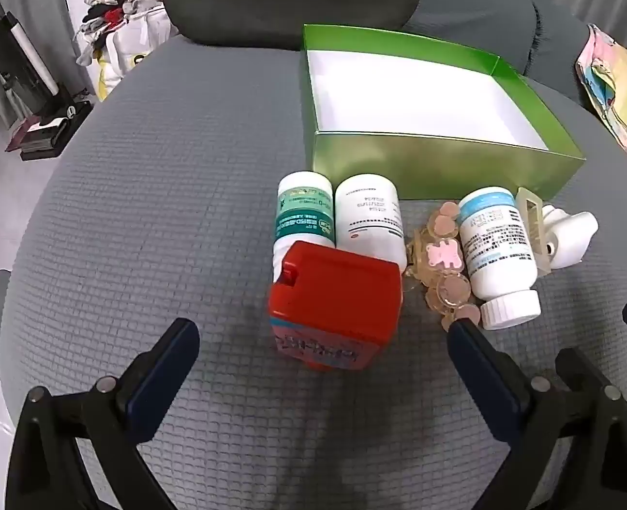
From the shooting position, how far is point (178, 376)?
0.289 ft

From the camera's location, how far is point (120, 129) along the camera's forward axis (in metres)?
0.224

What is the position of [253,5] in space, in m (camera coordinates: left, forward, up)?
(0.077, 0.255, 0.296)

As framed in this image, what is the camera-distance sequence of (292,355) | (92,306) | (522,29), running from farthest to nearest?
(522,29)
(92,306)
(292,355)

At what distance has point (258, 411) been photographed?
0.136 meters

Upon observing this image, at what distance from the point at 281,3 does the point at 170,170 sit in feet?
0.813

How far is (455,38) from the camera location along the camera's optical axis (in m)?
0.371

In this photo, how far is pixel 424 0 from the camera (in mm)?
331

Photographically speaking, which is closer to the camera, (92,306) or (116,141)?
(92,306)

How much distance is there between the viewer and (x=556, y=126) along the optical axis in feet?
0.613

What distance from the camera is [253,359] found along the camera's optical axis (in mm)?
148

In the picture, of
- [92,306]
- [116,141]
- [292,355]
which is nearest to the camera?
[292,355]

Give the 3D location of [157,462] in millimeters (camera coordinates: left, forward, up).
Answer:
(84, 114, -113)

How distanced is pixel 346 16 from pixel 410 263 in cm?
30.0

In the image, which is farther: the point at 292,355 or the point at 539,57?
the point at 539,57

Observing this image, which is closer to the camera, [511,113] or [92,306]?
[92,306]

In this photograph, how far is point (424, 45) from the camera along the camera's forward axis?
0.783 feet

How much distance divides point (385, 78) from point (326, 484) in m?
0.356

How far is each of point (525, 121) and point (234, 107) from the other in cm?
29.6

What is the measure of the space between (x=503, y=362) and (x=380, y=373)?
85mm

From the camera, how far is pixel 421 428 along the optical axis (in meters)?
0.136

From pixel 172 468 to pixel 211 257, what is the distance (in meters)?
0.128

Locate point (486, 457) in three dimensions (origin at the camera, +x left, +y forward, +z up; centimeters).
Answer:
(-10.2, 12.5, -12.6)
